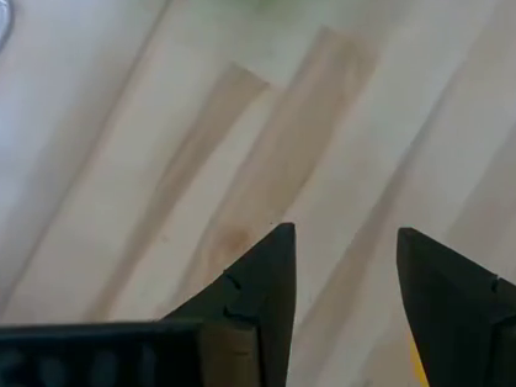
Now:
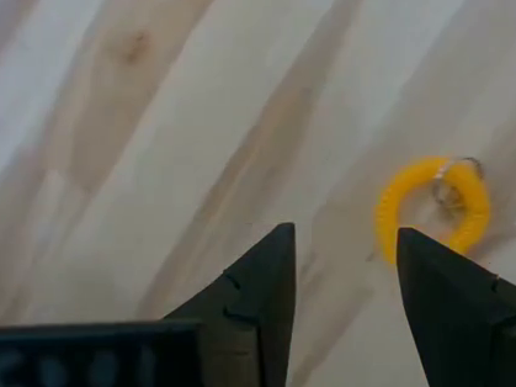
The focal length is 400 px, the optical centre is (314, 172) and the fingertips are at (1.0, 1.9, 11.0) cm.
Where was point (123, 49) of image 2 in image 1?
[232, 239]
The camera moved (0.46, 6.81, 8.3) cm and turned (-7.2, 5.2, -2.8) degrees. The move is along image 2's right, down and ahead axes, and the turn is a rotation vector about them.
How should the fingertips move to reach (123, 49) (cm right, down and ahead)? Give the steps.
In image 1: (232, 239)
Lens distortion: small
With the camera's turn undone = (232, 239) rotated by (7.2, -5.2, 2.8) degrees = (193, 184)
Shift in y = 184 − 49 = 135 px
Pixels from centre = 184 − 172 = 12 px
Depth = (focal length × move down − pixels from centre × move ahead) / shift = (400 × 6.81 − 12 × 8.3) / 135 = (2724 − 99.6) / 135 = 2624.4 / 135 = 19.4 cm
Right of the camera = (x − centre x) × depth / focal length = (123 − 314) × 19.4 / 400 = -9.3 cm
Down from the camera = (y − centre y) × depth / focal length = (49 − 172) × 19.4 / 400 = -6.0 cm
From the fingertips = (right, down, depth) − fingertips = (-9.3, -6.0, 19.4) − (1.0, 1.9, 11.0) = (-10.3, -7.9, 8.4) cm
Between the fingers? no
